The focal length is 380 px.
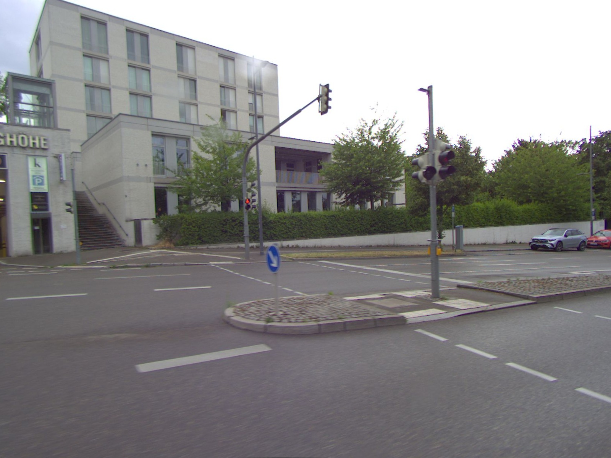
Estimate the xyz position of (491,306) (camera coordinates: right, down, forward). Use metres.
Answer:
(3.37, 1.36, 7.01)

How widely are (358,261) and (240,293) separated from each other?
9.03 metres

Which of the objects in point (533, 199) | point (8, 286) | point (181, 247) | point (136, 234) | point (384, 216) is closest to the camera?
point (8, 286)

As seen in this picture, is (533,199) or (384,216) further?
(533,199)

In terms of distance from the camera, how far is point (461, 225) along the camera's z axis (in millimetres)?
33565

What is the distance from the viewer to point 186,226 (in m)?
22.5

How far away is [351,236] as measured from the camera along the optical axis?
1099 inches

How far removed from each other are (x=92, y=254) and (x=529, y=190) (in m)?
40.2

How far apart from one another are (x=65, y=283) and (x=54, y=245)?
15.1m

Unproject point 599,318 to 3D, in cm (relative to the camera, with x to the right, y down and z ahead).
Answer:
(483, 143, 646)

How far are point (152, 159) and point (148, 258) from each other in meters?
12.0

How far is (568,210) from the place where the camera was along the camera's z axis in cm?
4106

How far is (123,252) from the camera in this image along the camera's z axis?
18492mm

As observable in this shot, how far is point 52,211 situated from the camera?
844 inches

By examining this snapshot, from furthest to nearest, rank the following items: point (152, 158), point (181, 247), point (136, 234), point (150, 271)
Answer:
1. point (152, 158)
2. point (136, 234)
3. point (181, 247)
4. point (150, 271)

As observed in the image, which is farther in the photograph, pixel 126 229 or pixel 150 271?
pixel 126 229

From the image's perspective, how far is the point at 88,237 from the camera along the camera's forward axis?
23.6 meters

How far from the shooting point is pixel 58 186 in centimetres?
2168

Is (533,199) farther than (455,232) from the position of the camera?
Yes

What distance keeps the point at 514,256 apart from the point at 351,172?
12444 mm

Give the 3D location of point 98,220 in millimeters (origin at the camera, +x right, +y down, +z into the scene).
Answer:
(-14734, -563, 25988)

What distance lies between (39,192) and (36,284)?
15.1 meters

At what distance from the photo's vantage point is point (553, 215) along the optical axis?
40.1 metres
